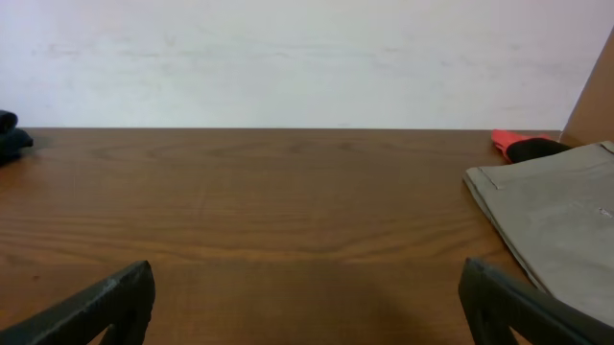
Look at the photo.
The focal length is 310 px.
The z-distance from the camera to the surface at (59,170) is 0.471 metres.
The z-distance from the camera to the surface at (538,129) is 0.618 metres.
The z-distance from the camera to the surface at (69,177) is 0.454 metres.
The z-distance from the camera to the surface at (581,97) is 0.583 metres.
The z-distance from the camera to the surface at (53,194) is 0.418 metres.
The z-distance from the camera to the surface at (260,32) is 0.521 metres.
